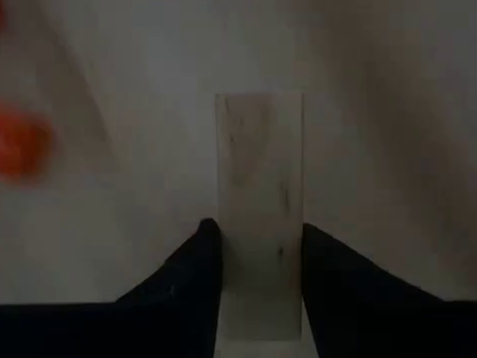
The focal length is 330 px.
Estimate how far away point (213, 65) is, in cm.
15.7
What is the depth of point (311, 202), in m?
0.153
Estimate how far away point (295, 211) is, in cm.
9.4
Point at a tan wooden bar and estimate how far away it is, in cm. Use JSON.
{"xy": [258, 188], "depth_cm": 9.4}
